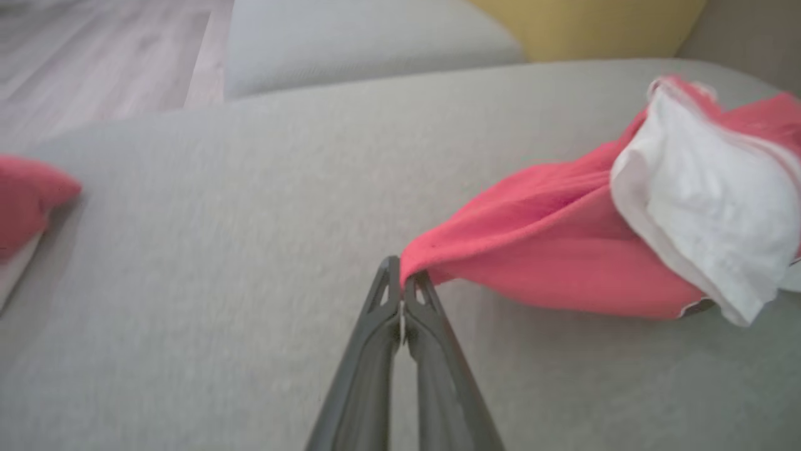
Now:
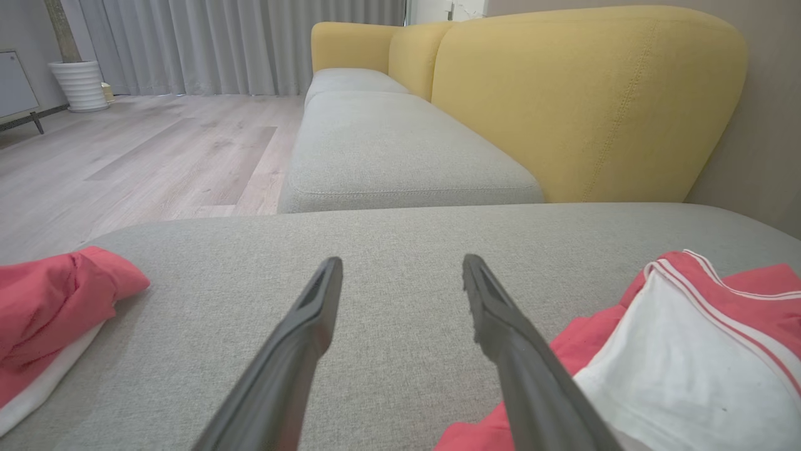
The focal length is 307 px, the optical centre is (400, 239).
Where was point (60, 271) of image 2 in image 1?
out of view
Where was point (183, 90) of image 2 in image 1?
out of view
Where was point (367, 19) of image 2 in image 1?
out of view
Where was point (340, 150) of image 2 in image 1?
[286, 19]
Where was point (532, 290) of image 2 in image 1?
[514, 152]
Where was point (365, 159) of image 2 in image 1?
[317, 28]
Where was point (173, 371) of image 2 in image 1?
[128, 271]
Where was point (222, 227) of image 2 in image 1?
[156, 120]
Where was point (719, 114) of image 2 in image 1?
out of view
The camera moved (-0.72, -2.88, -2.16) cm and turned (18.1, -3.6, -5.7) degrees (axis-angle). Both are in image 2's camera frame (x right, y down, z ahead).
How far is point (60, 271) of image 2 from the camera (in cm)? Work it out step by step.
Match in image 1: out of view, so can't triangulate
Depth by eye ~ 19.3 cm
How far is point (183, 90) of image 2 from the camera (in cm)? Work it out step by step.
Match in image 1: out of view, so can't triangulate
Depth by eye ~ 309.2 cm
